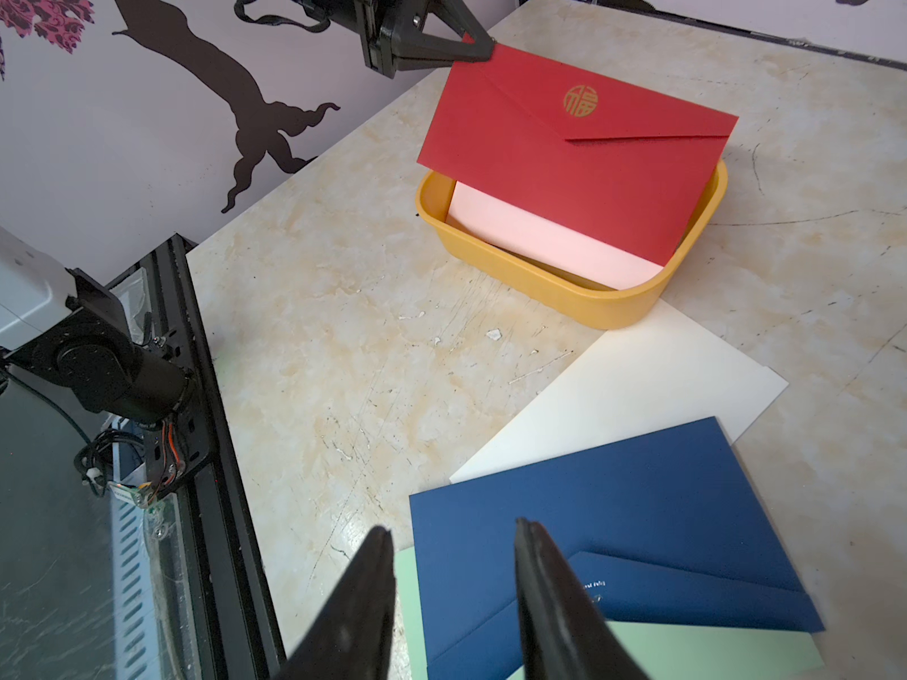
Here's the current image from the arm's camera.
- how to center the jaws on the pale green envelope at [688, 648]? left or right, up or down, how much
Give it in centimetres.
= right by 12.8, down by 15.4
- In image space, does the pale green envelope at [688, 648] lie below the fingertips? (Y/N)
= Y
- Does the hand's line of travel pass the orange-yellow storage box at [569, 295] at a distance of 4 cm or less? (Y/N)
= N
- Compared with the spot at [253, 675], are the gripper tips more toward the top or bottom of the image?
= top
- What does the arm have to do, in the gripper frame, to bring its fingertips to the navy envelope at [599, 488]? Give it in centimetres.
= right by 9.8, down by 12.2, forward by 12.6
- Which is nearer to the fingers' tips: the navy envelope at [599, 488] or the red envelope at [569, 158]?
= navy envelope
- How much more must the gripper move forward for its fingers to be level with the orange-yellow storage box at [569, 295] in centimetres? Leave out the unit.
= 19.8
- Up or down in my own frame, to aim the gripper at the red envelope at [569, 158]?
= up
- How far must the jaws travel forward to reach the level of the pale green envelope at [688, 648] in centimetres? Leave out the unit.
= 5.2
